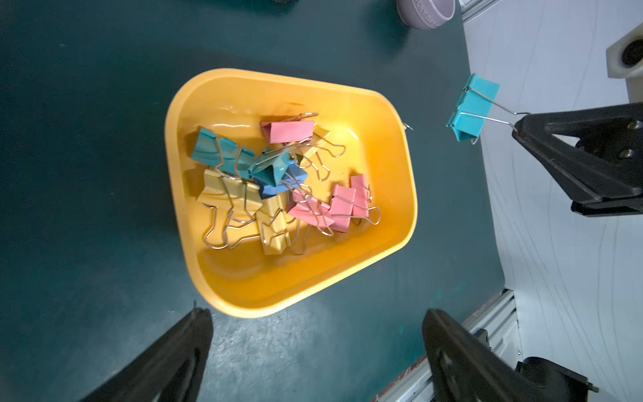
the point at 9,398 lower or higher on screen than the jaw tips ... lower
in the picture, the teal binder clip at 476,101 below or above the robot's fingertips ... above
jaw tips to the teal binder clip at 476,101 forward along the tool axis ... 13.6 centimetres
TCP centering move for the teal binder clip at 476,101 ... 13.1 centimetres right, 6.9 centimetres up
